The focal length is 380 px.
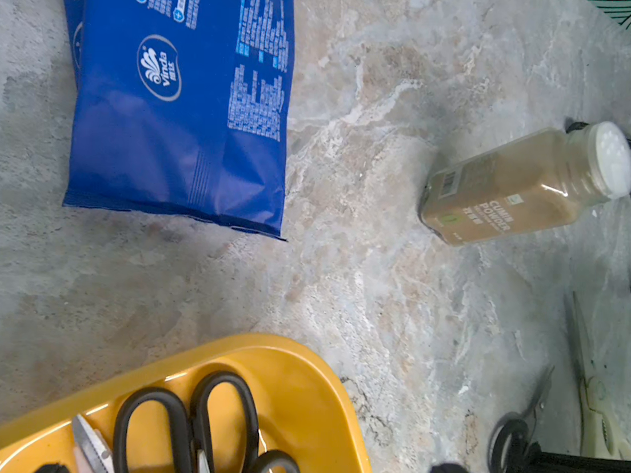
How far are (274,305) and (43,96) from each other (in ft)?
0.507

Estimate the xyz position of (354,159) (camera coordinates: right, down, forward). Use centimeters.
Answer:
(2.4, -4.9, 27.9)

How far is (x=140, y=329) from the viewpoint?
0.175 m

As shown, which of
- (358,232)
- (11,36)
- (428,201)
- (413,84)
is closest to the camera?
(11,36)

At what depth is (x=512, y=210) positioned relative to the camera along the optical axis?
262mm

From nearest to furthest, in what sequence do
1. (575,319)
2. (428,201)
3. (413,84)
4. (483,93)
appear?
1. (428,201)
2. (413,84)
3. (483,93)
4. (575,319)

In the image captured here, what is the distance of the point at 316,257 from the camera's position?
0.807 feet

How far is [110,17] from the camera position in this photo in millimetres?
160

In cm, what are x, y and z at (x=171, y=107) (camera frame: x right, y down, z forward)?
(-6.8, -5.6, 17.5)

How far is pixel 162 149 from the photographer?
17.5 centimetres

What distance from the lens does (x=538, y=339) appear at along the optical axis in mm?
370

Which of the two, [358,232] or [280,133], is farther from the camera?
[358,232]

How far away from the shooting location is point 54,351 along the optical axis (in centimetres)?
15.2

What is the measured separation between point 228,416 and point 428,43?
12.32 inches

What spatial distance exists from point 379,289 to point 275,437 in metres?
0.118

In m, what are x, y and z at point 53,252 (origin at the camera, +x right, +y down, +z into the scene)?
(-0.120, 0.007, 0.159)

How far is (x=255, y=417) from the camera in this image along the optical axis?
0.190m

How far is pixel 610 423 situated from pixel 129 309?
439 mm

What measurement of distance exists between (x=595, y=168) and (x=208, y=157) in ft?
0.653

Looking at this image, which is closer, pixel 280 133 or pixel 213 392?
pixel 213 392

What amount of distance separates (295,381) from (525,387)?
262 mm

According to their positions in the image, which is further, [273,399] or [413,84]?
[413,84]

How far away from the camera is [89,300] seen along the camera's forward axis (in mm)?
164
